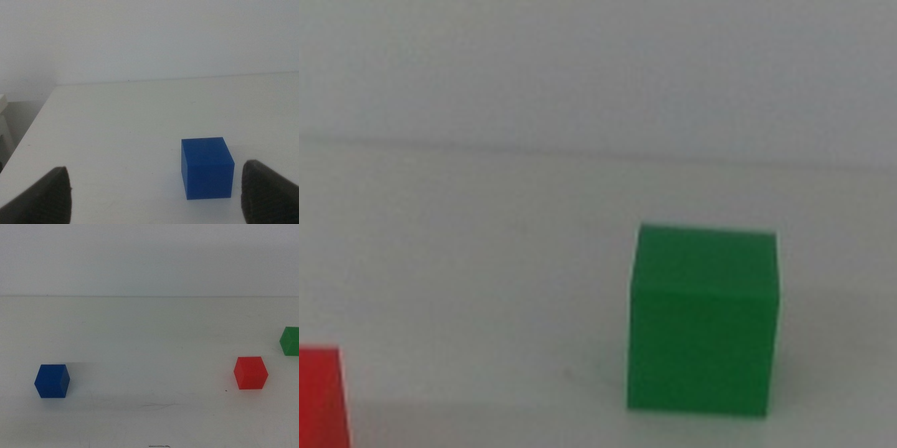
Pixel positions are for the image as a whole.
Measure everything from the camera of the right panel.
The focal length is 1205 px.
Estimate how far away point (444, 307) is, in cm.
48.6
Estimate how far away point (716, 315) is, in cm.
41.5
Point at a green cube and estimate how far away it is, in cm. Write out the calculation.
Pixel: (706, 318)
Edges: (697, 415), (709, 231)
Size in pixels = √((709 - 697)² + (415 - 231)²) = 184 px
Actual size ≈ 6.8 cm
Distance from the camera = focal length · actual size / size in pixels = 1205 · 6.8 / 184 = 44.5 cm
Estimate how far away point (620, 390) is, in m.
0.450
